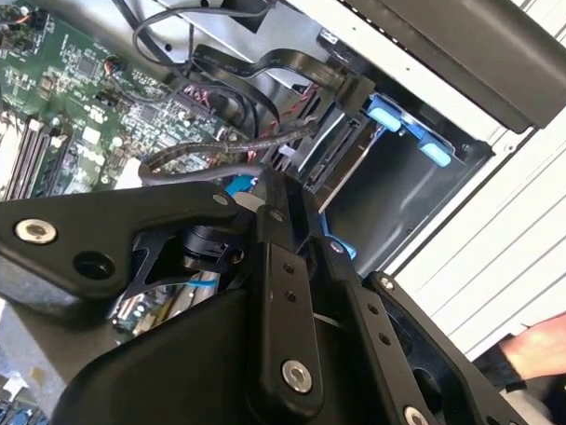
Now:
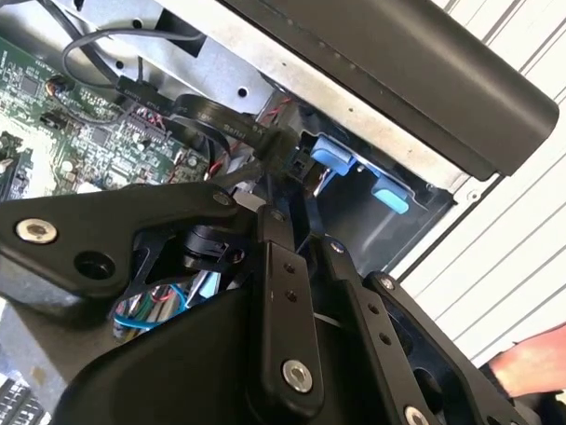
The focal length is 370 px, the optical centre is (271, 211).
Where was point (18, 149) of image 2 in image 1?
[72, 126]
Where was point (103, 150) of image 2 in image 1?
[150, 127]
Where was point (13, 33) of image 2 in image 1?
[73, 18]
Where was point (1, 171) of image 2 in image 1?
[57, 145]
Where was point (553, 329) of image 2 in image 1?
[565, 314]
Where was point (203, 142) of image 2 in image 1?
[244, 118]
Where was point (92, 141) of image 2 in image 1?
[141, 118]
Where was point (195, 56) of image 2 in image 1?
[255, 32]
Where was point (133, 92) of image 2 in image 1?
[212, 57]
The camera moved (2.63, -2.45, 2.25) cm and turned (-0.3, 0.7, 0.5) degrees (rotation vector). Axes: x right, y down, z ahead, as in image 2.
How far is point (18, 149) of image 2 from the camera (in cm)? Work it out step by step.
In image 1: (72, 126)
Lens distortion: small
With the camera's turn undone = (72, 126) rotated by (0.3, -0.7, -0.5) degrees = (65, 125)
Disparity in x = 65 - 18 = 47 px
Pixels from centre = 65 - 271 = -206 px
Depth = (focal length × move right - pixels from centre × move ahead) / disparity = (370 × 2.63 - (-206) × 2.25) / 47 = (973.1 - (-463.5)) / 47 = 1436.6 / 47 = 30.6 cm
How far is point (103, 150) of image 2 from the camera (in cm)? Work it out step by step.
In image 1: (150, 127)
Lens distortion: small
With the camera's turn undone = (150, 127) rotated by (0.3, -0.7, -0.5) degrees = (144, 126)
Disparity in x = 144 - 103 = 41 px
Pixels from centre = 144 - 271 = -127 px
Depth = (focal length × move right - pixels from centre × move ahead) / disparity = (370 × 2.63 - (-127) × 2.25) / 41 = (973.1 - (-285.75)) / 41 = 1258.85 / 41 = 30.7 cm
